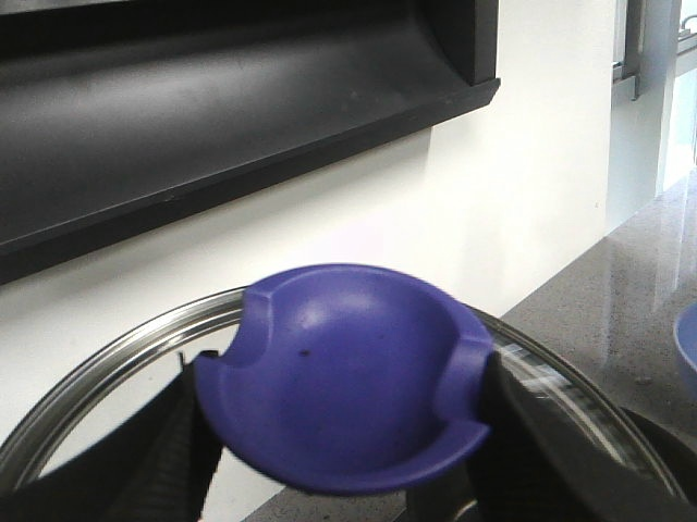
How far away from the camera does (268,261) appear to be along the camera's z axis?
1.421ft

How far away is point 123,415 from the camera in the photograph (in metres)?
0.083

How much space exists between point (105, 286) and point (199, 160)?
0.360 ft

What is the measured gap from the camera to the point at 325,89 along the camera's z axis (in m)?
0.380

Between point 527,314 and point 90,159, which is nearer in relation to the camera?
point 90,159

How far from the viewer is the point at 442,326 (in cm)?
11.6

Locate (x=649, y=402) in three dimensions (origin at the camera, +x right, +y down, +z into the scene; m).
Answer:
(0.299, 0.163, 0.539)

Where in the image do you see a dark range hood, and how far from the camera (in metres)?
(218,98), 0.331 metres

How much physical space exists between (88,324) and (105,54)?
0.548 feet

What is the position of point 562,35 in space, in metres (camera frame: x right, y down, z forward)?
(0.254, -0.243, 0.646)

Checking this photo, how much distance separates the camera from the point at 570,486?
80 mm

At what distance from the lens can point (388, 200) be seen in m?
0.514

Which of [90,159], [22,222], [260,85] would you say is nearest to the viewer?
[22,222]

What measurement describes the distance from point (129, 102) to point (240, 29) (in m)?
0.093

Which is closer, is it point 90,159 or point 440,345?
point 440,345

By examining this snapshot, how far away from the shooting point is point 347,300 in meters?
0.124

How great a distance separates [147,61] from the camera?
0.308m

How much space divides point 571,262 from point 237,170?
625 millimetres
